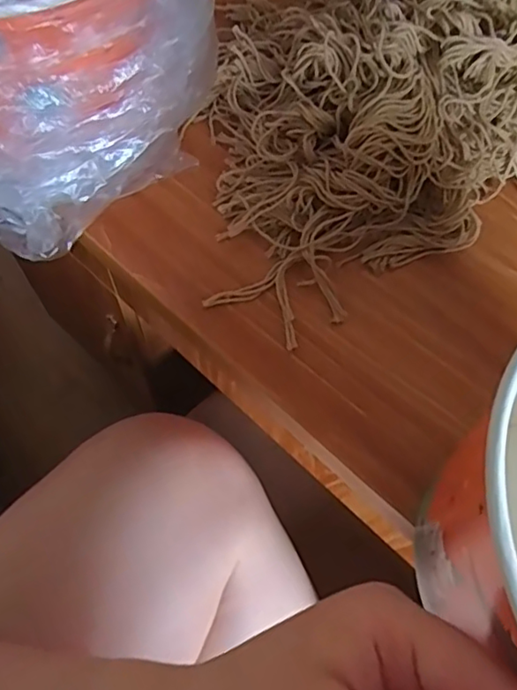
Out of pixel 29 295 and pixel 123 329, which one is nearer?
pixel 123 329

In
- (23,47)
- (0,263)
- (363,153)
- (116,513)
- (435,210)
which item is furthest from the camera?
(0,263)

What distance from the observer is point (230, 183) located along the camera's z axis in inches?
13.55

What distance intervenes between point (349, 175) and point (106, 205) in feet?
0.487

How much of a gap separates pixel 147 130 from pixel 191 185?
6.2 cm

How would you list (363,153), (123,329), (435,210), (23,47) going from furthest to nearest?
(123,329) > (435,210) > (363,153) > (23,47)

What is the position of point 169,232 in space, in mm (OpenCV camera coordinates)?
(-53, -68, 334)

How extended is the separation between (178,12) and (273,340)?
17.4cm

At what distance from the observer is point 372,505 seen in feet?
1.417

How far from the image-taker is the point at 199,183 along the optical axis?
34.6 cm

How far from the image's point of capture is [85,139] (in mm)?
274

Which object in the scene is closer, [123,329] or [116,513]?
[116,513]

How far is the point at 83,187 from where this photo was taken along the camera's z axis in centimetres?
29.9

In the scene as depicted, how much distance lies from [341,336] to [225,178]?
122mm

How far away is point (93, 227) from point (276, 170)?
0.384 feet

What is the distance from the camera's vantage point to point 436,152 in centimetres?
32.1

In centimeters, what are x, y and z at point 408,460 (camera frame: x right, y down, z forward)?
(7.7, 5.8, 30.1)

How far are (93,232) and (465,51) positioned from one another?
243 mm

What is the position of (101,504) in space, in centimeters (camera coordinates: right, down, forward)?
(-10.6, 10.6, 39.5)

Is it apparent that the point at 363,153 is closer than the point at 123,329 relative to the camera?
Yes

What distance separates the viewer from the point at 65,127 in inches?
10.50

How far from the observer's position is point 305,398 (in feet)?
1.003

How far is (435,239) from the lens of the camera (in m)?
0.333
